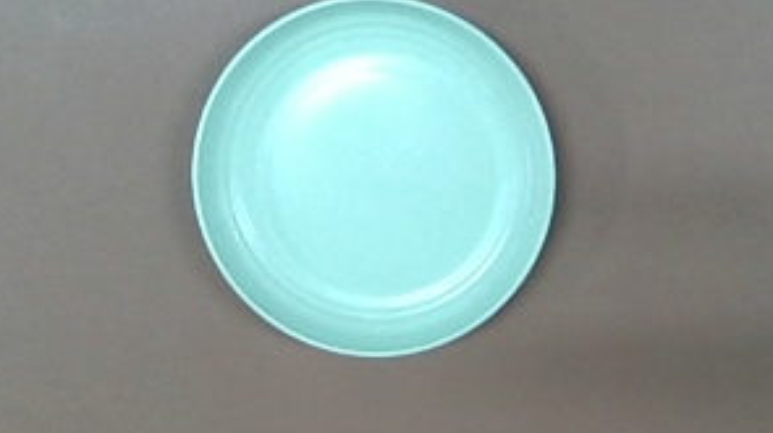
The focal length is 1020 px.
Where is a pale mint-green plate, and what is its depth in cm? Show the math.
Location: (376, 143)
Edge pixels: (192, 175), (554, 175)
Size in pixels = 554 - 192 = 362 px
True size ~ 19.9 cm
Distance = focal length * true size / size in pixels = 1020 * 19.9 / 362 = 56.1 cm
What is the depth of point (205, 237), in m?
0.563
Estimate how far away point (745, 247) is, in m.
0.596
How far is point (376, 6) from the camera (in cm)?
54.1
